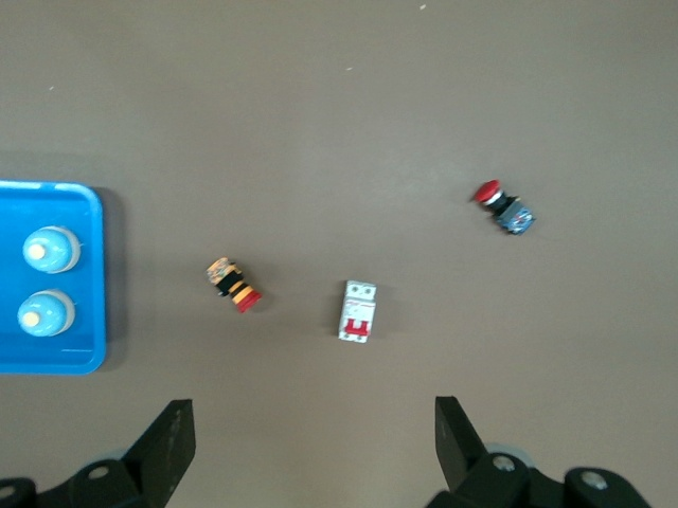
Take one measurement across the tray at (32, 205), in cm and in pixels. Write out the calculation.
True span ≈ 26.3 cm
Opposite edges: (52, 182), (52, 374)
Span in the image = 374 - 182 = 192 px
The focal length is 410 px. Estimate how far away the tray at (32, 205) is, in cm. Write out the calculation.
Distance = focal length · true span / span in the image = 410 · 26.3 / 192 = 56.2 cm
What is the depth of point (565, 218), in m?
0.578
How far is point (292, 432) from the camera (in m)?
0.606
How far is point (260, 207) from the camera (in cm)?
57.2
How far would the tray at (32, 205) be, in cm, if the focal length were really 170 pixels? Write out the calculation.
Distance = focal length · true span / span in the image = 170 · 26.3 / 192 = 23.3 cm
